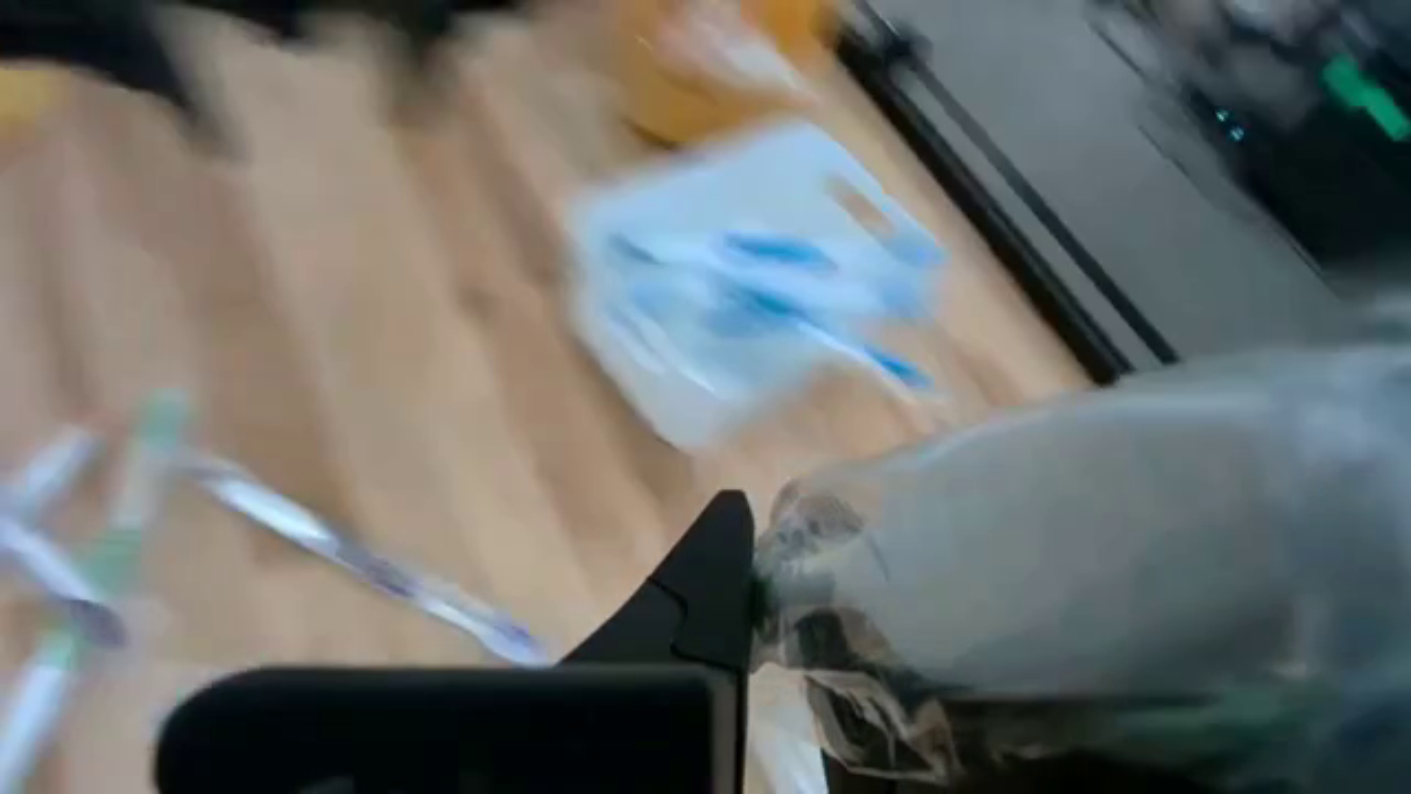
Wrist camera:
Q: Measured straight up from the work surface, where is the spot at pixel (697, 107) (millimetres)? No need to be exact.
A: 53
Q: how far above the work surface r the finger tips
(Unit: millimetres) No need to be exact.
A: 264
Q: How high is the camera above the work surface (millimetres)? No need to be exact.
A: 362
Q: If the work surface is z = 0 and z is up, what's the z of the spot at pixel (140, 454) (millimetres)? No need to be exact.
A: 0
